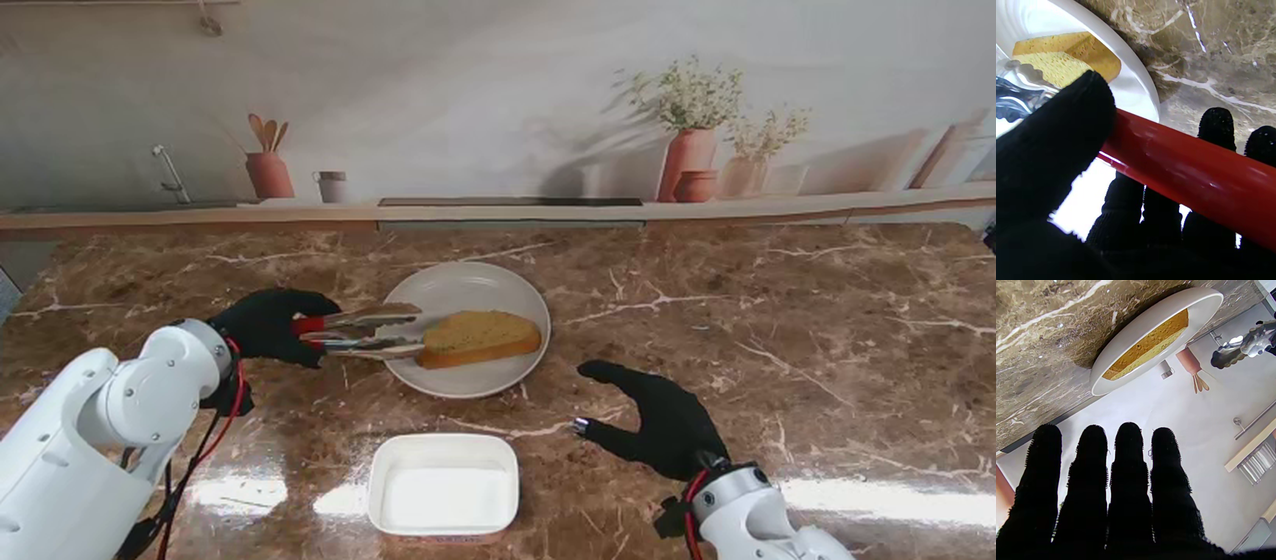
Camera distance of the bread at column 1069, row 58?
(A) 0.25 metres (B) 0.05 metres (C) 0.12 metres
A
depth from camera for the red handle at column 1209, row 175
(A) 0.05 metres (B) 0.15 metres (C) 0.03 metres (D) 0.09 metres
D
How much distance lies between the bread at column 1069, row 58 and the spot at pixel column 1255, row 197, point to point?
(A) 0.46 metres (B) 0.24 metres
B
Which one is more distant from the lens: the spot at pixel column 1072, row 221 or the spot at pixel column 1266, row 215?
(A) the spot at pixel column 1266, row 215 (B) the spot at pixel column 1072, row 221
B
